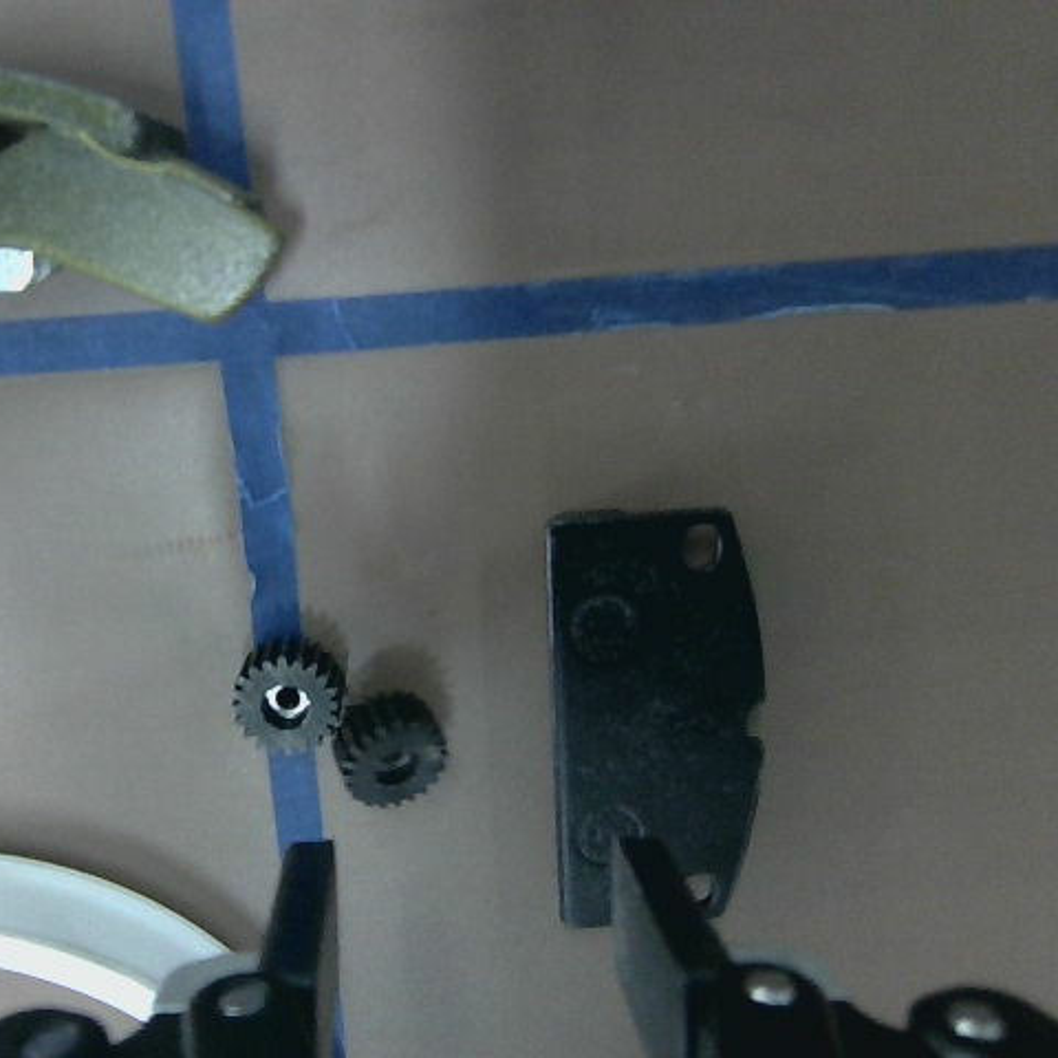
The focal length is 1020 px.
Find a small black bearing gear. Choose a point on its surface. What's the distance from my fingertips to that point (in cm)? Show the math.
Where the fingertips would meet: at (473, 899), depth ≈ 16.0 cm
Small black bearing gear: at (391, 743), depth ≈ 20.2 cm
Forward = object depth − fingertip depth = 20.2 − 16.0 = 4.2 cm
Right of the fingertips ≈ -1.3 cm
Down from the fingertips ≈ -1.6 cm
Distance = √(forward² + right² + down²) = √(4.2² + (-1.3)² + (-1.6)²) = 4.7 cm
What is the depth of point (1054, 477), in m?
0.196
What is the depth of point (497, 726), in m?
0.212
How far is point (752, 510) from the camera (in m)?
0.199
